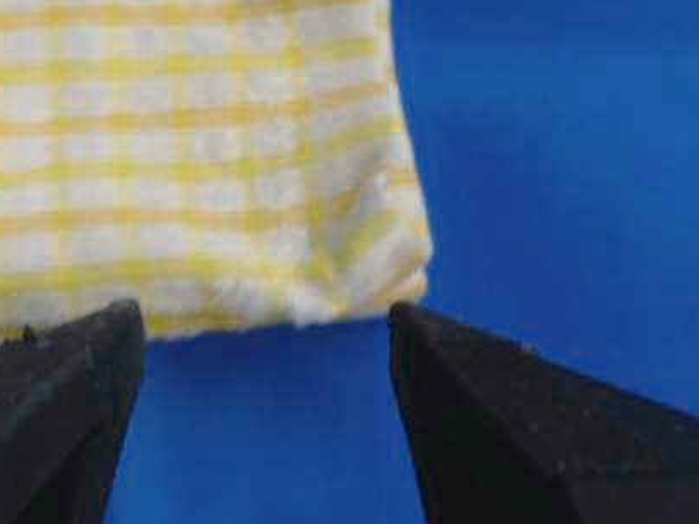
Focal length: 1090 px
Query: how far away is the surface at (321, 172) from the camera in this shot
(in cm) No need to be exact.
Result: Judging by eye, the surface at (321, 172) is 25 centimeters from the camera.
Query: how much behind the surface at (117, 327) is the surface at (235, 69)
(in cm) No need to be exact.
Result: With the surface at (117, 327) set to zero depth, the surface at (235, 69) sits at 11 centimeters.
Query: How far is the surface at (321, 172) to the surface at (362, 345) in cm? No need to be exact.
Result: Taking depth into account, the surface at (321, 172) and the surface at (362, 345) are 4 centimeters apart.
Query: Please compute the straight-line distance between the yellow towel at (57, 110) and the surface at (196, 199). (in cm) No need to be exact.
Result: The direct distance between the yellow towel at (57, 110) and the surface at (196, 199) works out to 4 centimeters.
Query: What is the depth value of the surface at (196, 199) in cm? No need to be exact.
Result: The z-distance from the camera to the surface at (196, 199) is 24 centimeters.
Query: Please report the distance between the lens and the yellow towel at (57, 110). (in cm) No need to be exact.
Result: The camera is separated from the yellow towel at (57, 110) by 24 centimeters.
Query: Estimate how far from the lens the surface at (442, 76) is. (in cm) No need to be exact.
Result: The distance from the camera to the surface at (442, 76) comes out to 27 centimeters.
